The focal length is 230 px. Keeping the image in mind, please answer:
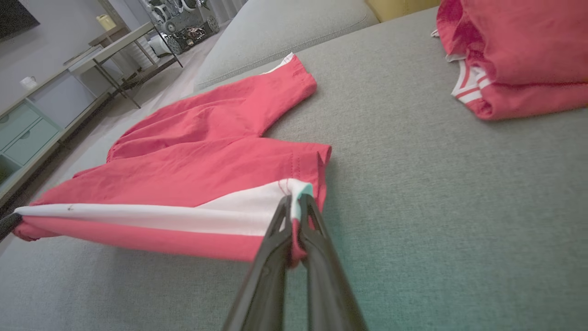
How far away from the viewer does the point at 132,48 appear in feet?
8.956

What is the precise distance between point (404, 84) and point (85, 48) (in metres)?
3.603

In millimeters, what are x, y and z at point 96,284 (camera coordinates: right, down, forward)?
(-215, 109, 237)

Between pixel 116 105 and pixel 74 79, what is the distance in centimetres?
40.8

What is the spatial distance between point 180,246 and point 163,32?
3781mm

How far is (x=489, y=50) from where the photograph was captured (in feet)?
0.585

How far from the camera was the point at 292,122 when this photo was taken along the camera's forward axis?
10.16 inches

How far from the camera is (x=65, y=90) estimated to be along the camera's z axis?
1.884m

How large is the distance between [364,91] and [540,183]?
0.169 metres

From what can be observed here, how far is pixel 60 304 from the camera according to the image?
0.243 meters

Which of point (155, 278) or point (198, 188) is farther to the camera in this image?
point (155, 278)

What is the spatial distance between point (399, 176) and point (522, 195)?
2.95 inches

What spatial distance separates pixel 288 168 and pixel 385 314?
0.114m

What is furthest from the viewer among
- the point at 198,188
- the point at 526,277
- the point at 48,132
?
the point at 48,132

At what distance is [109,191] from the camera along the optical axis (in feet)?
0.700

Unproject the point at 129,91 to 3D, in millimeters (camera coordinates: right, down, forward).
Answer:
(-1864, -1053, 2510)

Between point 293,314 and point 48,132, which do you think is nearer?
point 293,314

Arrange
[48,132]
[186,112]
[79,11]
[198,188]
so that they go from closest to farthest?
[198,188]
[186,112]
[48,132]
[79,11]

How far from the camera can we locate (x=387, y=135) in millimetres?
201

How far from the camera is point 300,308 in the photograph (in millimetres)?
156

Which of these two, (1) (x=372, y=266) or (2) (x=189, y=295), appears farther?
(2) (x=189, y=295)

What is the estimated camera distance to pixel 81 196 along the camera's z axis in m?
0.208

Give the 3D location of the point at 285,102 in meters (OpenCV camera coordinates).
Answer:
(-0.010, -0.096, 0.265)
